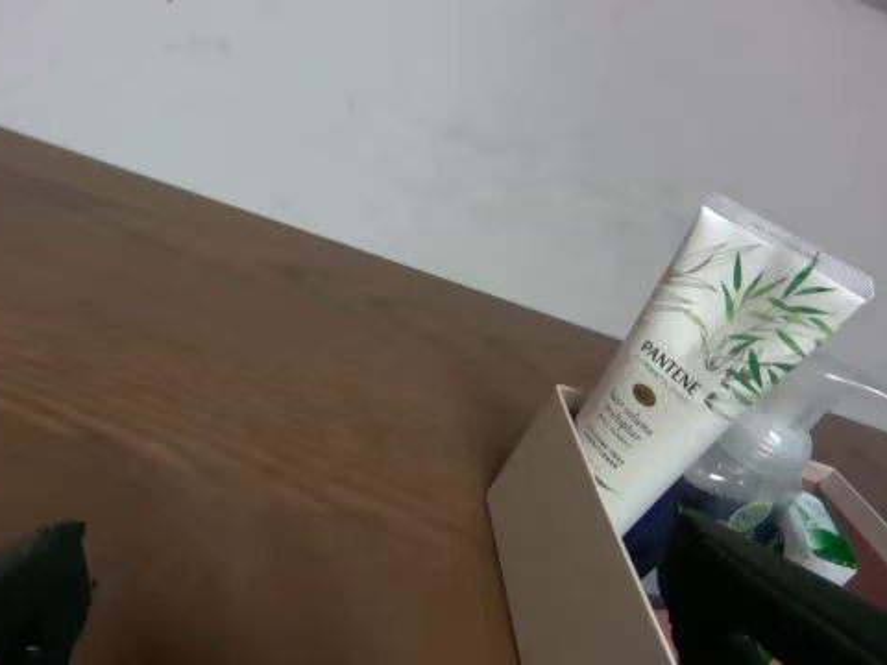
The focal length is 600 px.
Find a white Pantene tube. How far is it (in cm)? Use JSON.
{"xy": [754, 296], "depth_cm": 24.0}
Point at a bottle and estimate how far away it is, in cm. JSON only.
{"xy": [741, 483], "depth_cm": 28.7}
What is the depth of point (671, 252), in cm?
60.0
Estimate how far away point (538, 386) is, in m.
0.509
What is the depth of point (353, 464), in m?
0.357
